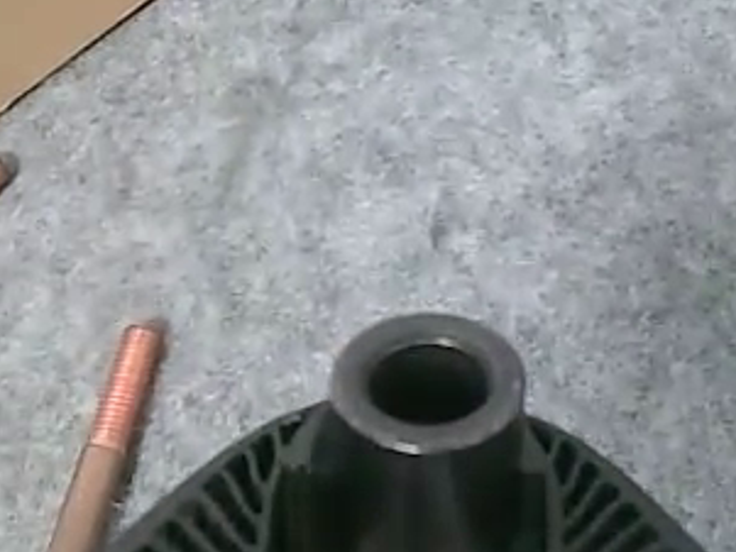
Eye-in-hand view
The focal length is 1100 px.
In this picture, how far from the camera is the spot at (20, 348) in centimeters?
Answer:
28.5 cm
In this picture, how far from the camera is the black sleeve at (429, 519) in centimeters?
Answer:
11.5 cm
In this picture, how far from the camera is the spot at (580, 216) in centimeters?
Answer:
24.3 cm
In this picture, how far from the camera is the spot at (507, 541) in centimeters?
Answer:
12.2 cm
